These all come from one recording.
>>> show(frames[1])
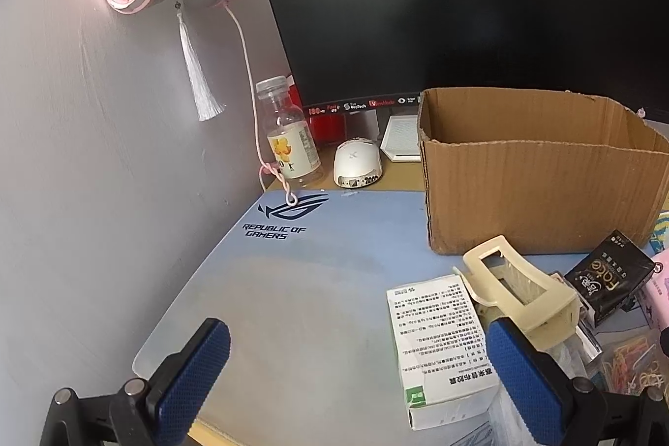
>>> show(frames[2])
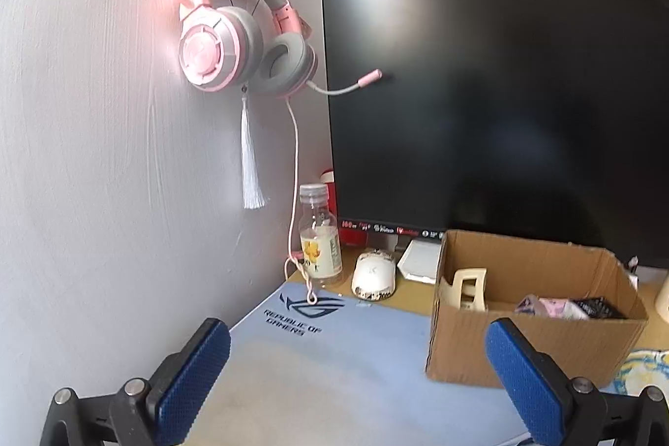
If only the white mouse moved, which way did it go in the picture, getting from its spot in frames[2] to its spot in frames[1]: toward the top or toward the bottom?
toward the top

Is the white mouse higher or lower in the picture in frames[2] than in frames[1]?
lower

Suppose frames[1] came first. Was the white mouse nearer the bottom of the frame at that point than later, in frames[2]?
no

